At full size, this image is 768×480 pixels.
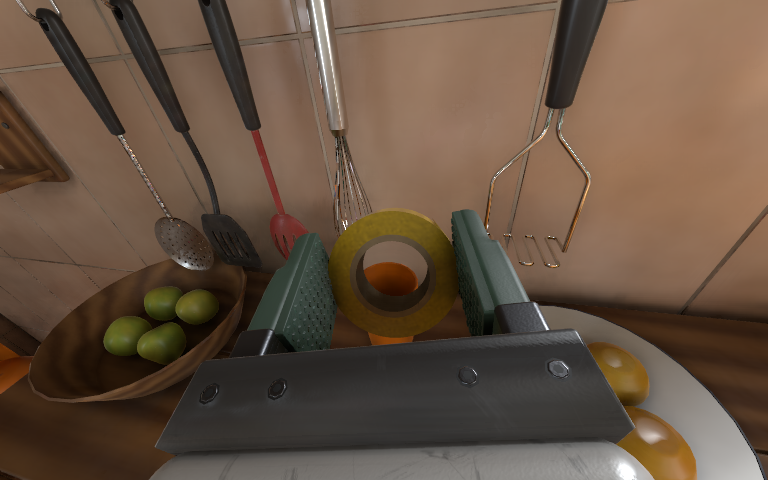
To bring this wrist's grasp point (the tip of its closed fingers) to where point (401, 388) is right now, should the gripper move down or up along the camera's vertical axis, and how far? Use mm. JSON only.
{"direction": "down", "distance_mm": 25}

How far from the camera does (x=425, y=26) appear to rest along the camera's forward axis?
26.2 cm

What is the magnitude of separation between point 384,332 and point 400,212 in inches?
2.33

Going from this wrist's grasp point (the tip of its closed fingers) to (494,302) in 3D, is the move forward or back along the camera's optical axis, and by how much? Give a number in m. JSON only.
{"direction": "back", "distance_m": 0.055}

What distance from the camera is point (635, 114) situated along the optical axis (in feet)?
0.875

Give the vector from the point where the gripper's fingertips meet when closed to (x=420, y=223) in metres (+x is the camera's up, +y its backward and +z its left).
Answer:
(0.014, 0.011, -0.013)

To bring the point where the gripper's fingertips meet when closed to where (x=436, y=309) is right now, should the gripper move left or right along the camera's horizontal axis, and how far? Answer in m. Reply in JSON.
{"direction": "right", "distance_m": 0.022}

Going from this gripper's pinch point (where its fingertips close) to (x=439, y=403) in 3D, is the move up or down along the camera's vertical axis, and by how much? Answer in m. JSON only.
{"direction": "down", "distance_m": 0.026}

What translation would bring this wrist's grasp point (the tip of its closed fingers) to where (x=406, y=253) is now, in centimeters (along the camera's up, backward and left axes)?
(-1.6, -30.2, -3.3)

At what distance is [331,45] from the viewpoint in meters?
0.236

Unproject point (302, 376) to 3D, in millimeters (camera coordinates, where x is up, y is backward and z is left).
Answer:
(-32, -64, 19)

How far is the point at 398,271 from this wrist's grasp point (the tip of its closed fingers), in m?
0.223

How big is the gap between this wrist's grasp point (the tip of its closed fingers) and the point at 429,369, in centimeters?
7.6

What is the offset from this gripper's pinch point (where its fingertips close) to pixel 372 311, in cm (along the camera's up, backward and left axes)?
(-2.8, 0.1, 0.8)

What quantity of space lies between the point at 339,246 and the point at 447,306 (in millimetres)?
58

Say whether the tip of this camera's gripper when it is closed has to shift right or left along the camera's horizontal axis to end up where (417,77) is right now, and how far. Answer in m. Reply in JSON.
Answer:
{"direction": "right", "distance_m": 0.033}

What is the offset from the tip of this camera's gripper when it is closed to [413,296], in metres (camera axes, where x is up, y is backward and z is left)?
(-0.023, -0.008, -0.012)

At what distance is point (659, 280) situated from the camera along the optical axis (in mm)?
365

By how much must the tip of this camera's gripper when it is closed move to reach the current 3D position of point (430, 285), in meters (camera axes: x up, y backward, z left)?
(-0.015, 0.006, -0.019)

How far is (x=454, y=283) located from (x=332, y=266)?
0.057 metres
